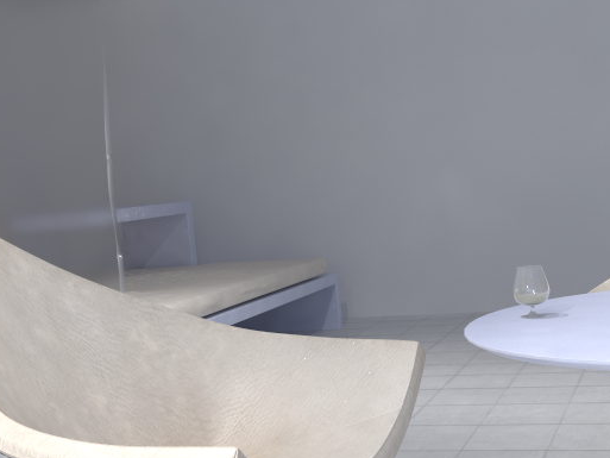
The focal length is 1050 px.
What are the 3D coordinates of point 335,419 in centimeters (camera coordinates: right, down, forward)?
(6, 38, 208)

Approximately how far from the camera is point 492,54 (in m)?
5.67

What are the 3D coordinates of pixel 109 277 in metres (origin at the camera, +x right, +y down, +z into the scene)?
(-0.67, 0.17, 3.67)

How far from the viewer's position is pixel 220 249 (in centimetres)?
632

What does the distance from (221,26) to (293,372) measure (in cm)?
427

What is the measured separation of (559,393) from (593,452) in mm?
771

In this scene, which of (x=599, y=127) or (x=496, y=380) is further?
(x=599, y=127)

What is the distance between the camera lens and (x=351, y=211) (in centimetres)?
601

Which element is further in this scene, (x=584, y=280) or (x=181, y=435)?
(x=584, y=280)

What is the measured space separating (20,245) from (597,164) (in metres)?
3.11

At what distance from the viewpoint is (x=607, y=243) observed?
5.53 meters

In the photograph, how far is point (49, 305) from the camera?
2066 millimetres

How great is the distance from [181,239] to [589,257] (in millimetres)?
2224

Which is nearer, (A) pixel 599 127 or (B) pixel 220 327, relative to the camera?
(B) pixel 220 327

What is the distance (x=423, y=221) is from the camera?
19.3 ft

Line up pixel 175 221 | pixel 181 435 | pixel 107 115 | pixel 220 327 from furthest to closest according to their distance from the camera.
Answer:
pixel 175 221
pixel 107 115
pixel 220 327
pixel 181 435

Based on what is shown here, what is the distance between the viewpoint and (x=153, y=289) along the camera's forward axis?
4572 mm

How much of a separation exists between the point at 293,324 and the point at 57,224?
2.27 metres

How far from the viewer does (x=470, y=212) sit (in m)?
5.77

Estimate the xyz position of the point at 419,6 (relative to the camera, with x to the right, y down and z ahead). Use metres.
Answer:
(0.63, -1.22, 5.78)

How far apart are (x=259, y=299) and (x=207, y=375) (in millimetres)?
2516

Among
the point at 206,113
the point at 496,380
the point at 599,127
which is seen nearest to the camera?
the point at 496,380

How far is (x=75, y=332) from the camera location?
2.08 m
